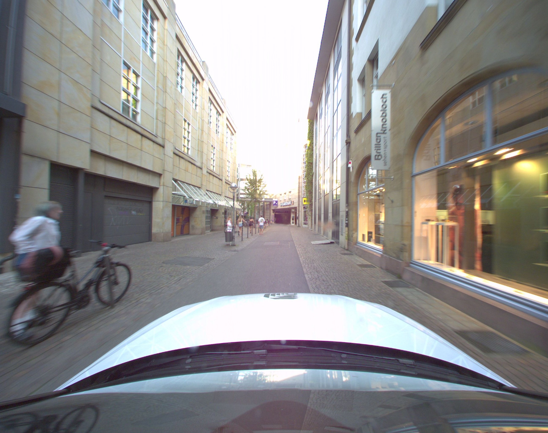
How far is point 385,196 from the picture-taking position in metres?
5.96

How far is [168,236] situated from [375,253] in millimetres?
11222

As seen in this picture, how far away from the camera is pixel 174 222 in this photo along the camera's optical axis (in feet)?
48.5

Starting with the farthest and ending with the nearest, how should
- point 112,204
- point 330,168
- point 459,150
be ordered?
point 330,168
point 112,204
point 459,150

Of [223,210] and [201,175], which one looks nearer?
[201,175]

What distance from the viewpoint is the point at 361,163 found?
26.5 ft

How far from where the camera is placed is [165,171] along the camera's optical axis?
1194 cm

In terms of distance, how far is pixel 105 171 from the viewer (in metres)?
8.28

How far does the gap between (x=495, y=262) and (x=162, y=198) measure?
13362 mm

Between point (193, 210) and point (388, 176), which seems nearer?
point (388, 176)

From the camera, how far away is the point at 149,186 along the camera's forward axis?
36.9 feet

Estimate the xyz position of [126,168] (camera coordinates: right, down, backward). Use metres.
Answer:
(-6.90, -2.12, -9.34)

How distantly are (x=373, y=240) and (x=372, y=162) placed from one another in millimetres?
3631

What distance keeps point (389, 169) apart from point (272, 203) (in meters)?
40.8

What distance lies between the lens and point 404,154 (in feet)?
16.5

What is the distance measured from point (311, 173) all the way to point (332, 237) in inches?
476

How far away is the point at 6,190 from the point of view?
5112 millimetres

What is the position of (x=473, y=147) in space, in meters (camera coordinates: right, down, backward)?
(4.27, -1.46, -4.46)

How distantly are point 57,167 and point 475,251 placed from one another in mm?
11674

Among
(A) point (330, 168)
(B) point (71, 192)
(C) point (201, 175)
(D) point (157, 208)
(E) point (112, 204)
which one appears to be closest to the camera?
(B) point (71, 192)

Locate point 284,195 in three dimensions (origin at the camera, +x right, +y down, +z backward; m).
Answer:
(1.29, -3.82, -39.32)

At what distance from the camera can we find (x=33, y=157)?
226 inches

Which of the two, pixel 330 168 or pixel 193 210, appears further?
pixel 193 210
